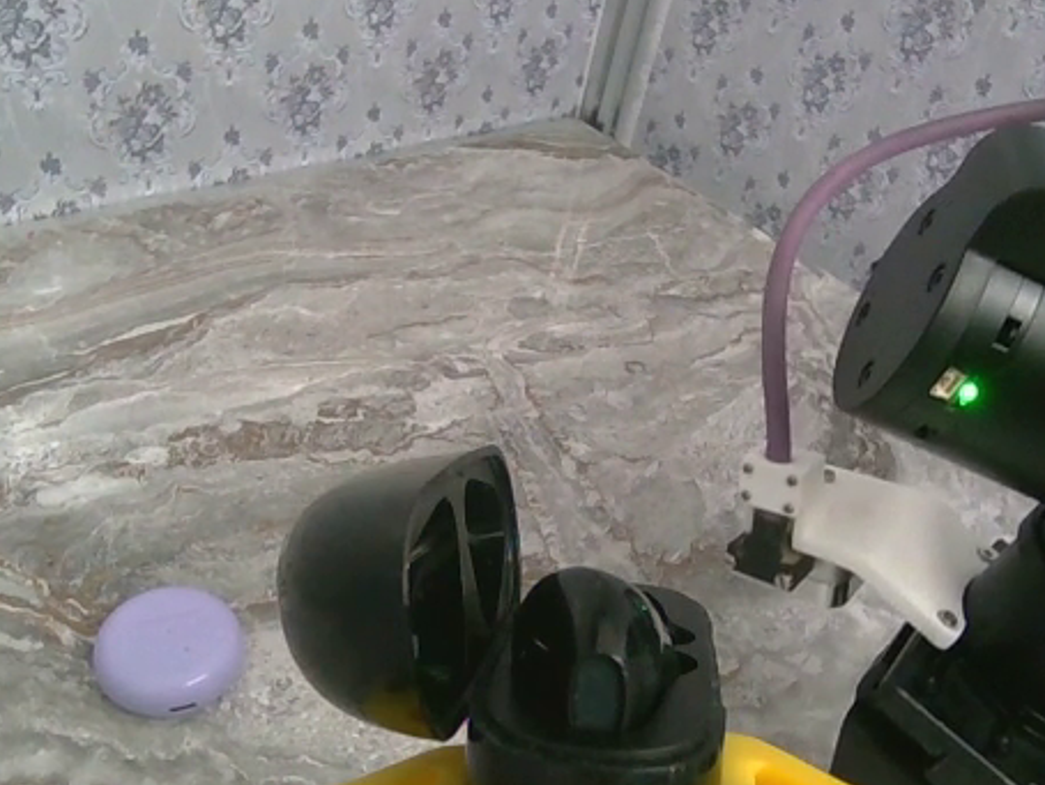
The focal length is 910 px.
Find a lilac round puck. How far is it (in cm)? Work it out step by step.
Position in the image: (169, 650)
Endpoints: (93, 652), (242, 652)
Size in pixels = 242 - 93 = 149 px
Physical size ≈ 4.9 cm
Distance from the camera = focal length * physical size / size in pixels = 910 * 4.9 / 149 = 29.9 cm
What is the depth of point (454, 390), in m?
0.48
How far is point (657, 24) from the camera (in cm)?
79.0
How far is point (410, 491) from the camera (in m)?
0.07
